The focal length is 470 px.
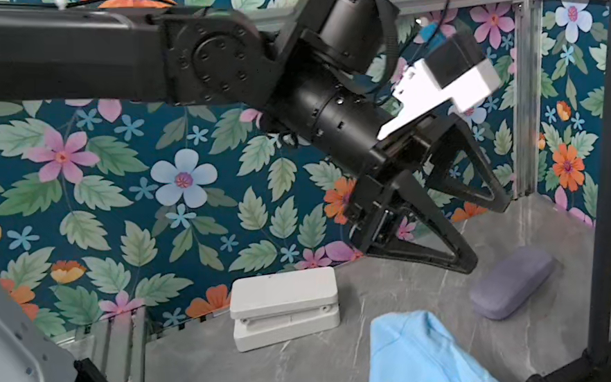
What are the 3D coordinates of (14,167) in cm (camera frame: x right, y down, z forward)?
(-35.3, -3.3, 70.2)

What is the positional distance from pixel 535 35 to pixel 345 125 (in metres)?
0.644

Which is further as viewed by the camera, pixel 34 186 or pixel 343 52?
pixel 34 186

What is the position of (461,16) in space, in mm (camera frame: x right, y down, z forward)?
(276, -290, 771)

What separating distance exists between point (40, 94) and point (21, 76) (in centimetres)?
1.3

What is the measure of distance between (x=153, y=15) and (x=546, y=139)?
2.517 feet

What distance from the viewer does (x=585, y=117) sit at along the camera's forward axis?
0.725 m

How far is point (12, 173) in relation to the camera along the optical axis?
0.705 meters

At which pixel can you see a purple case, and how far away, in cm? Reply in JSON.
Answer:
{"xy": [510, 281], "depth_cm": 64.4}

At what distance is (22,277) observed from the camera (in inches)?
29.79

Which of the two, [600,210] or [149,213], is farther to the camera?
[149,213]

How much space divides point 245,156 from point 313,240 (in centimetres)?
19.1

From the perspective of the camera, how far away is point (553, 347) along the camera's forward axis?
22.32 inches

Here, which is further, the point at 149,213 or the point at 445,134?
the point at 149,213

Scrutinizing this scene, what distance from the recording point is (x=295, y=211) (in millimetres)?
828

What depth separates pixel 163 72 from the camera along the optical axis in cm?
33.4

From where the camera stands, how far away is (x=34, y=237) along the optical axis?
2.429 feet

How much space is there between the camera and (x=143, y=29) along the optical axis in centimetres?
32.7
